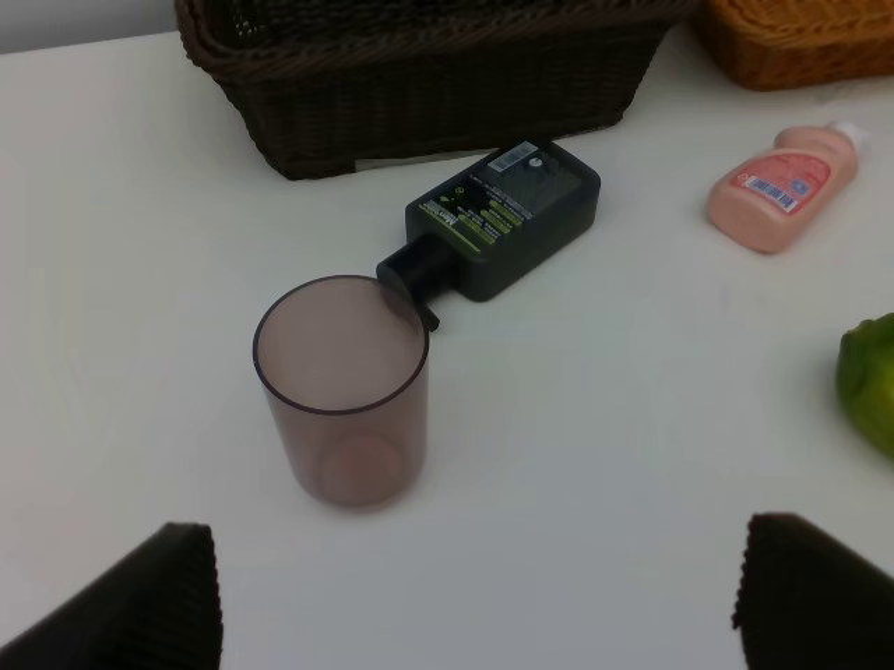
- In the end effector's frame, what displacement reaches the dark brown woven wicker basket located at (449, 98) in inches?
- left: 0.2 in, up: 0.4 in, forward: 16.4 in
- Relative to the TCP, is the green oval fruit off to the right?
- yes
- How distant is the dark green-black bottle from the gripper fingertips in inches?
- 13.8 in
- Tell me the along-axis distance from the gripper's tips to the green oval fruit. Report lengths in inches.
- 9.9 in
